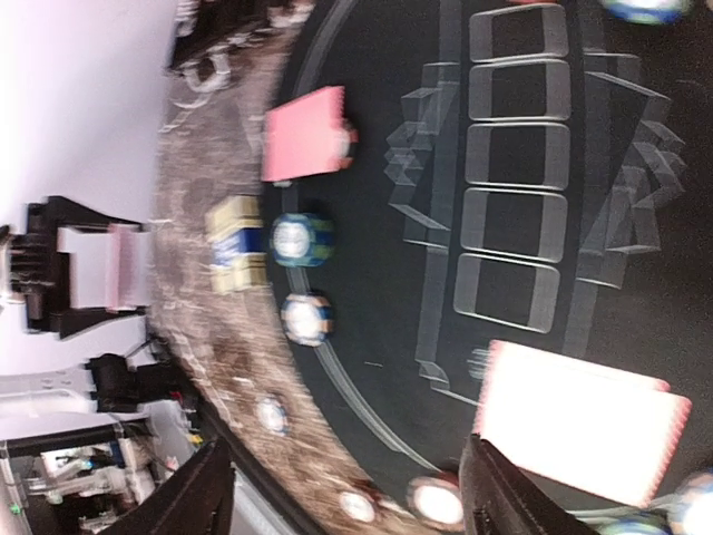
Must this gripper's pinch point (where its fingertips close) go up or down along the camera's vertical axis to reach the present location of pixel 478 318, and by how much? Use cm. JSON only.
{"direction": "up", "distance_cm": 2.5}

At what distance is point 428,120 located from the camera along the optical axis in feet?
0.706

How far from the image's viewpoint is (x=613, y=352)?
0.145m

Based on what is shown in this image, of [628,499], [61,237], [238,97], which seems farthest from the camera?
[238,97]

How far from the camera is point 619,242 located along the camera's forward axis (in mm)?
143

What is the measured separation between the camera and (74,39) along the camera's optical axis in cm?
46.3

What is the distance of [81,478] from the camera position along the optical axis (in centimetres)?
99.0

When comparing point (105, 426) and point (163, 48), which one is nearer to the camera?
point (163, 48)

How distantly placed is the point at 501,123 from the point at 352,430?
23.4 centimetres

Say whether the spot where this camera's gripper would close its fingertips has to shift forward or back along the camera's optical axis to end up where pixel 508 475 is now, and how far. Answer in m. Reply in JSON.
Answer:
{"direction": "back", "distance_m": 0.024}

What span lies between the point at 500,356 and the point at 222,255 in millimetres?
290

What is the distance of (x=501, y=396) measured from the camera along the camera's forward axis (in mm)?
188

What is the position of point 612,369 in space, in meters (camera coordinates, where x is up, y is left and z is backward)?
(-0.047, -0.125, -0.145)

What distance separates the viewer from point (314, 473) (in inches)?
12.44

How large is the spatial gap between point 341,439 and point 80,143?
0.636m

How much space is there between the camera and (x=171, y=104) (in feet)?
1.886

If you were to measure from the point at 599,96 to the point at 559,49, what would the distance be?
3.4cm

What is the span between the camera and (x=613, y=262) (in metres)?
0.145

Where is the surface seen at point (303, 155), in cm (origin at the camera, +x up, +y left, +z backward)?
(8.6, 3.2, -28.1)

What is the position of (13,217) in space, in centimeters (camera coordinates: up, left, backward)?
(8.7, 57.6, -48.4)

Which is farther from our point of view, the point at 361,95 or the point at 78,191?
the point at 78,191

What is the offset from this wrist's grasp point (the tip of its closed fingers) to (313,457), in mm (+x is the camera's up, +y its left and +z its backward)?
(-119, 30, -221)

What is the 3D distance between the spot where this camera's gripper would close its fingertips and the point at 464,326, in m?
0.131

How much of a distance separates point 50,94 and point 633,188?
0.765m

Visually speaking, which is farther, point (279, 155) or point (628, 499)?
point (279, 155)

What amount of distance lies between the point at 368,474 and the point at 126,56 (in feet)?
2.405

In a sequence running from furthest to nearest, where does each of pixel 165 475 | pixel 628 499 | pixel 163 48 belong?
pixel 165 475
pixel 163 48
pixel 628 499
